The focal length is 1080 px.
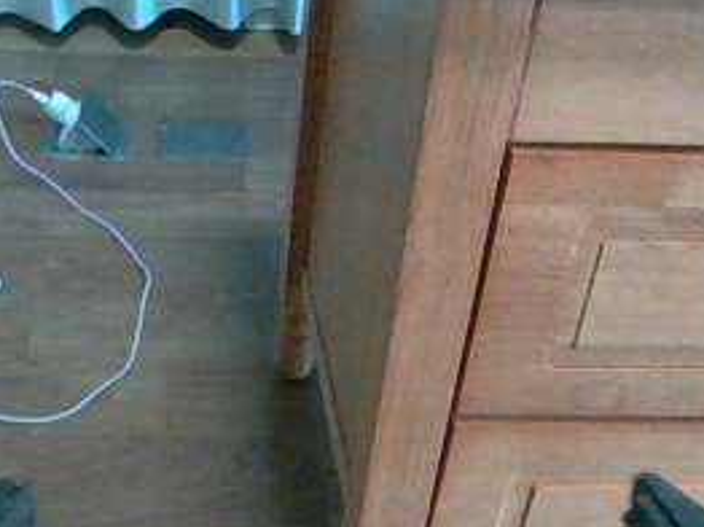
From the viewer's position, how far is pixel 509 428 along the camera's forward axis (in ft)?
1.827

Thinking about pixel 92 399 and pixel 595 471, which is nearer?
pixel 595 471

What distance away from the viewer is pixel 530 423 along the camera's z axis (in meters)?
0.556

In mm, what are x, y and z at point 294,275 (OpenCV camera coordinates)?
(-52, 11, 940)

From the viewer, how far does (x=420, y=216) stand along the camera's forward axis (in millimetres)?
479

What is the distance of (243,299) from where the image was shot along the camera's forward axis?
3.681ft

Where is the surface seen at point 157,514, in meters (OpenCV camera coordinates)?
(-0.156, 0.202, 0.842)

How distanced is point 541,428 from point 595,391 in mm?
33

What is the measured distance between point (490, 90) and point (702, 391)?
0.697ft

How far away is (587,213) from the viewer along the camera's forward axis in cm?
49.3

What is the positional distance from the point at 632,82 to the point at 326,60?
37.1 centimetres

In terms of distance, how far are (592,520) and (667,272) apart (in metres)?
0.161

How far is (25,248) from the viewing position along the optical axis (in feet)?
3.846

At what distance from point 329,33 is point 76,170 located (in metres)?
0.663

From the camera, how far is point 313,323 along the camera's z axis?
0.866 metres

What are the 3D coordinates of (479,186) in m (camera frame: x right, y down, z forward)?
(0.053, -0.032, 0.474)

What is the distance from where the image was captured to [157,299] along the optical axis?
3.631ft

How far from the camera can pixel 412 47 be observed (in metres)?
0.479

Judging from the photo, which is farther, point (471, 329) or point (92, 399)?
point (92, 399)

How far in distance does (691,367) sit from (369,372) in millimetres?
159
